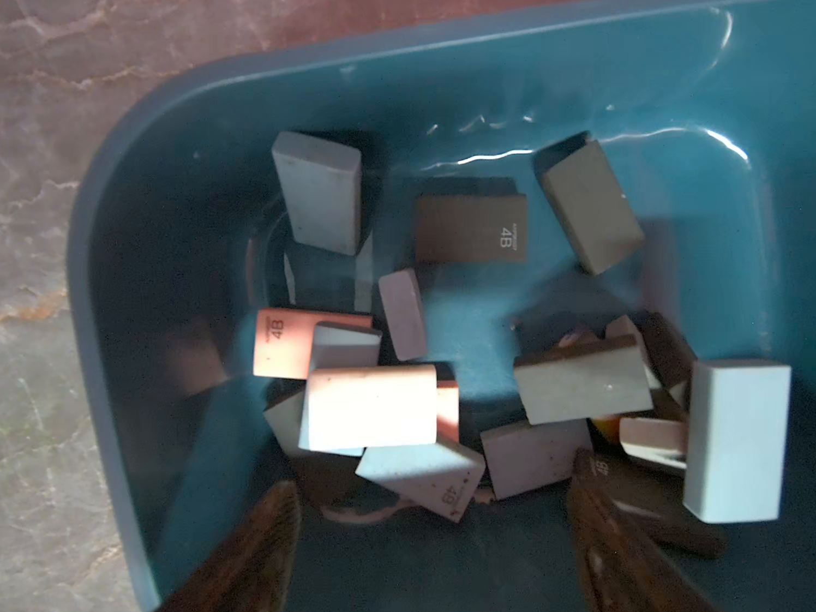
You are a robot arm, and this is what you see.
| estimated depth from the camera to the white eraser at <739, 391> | 107mm |
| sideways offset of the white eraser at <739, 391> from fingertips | right: 90mm |
